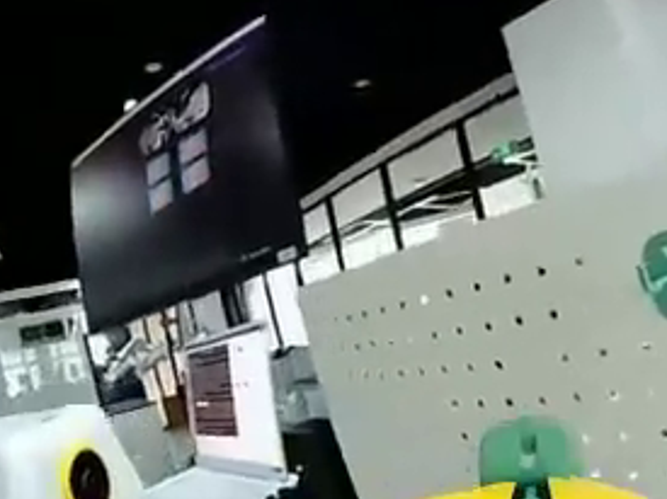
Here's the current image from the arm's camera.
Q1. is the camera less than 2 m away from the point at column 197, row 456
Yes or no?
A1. Yes.

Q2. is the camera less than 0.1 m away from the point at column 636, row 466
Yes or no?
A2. No.

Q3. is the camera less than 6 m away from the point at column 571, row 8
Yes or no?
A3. Yes.

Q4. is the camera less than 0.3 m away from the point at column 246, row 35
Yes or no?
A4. No.

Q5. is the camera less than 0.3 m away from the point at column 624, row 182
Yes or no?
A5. Yes.

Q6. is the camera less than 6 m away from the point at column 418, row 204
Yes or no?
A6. Yes.

